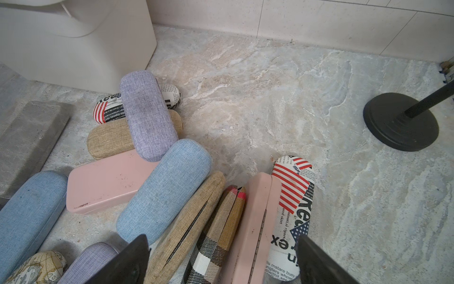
Since the flag-print case @ [292, 196] won't move, the plaid case @ [216, 233] must go to the right in the image to meet it.
Measured along the camera's axes, the move that sends the plaid case @ [216, 233] to where the tan case @ [187, 221] is comes to 3 centimeters to the left, 1 centimeter up and 1 centimeter forward.
The sideways direction that takes the gripper away from the pink case @ [255, 221] is left.
